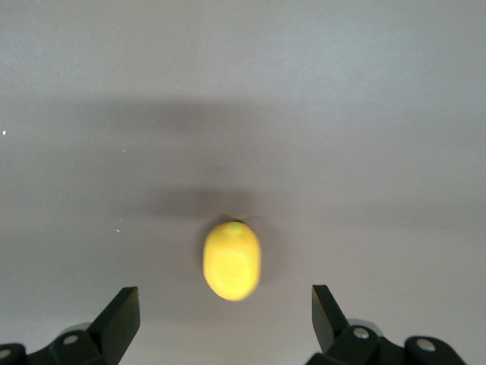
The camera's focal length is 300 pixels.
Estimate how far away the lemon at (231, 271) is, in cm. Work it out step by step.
True size ≈ 8.1 cm
Edge pixels: (231, 221), (231, 300)
Apparent size = 300 − 221 = 79 px
Distance from the camera = focal length × true size / apparent size = 300 × 8.1 / 79 = 30.8 cm
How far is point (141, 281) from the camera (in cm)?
36.9
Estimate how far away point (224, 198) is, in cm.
33.0
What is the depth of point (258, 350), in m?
0.396
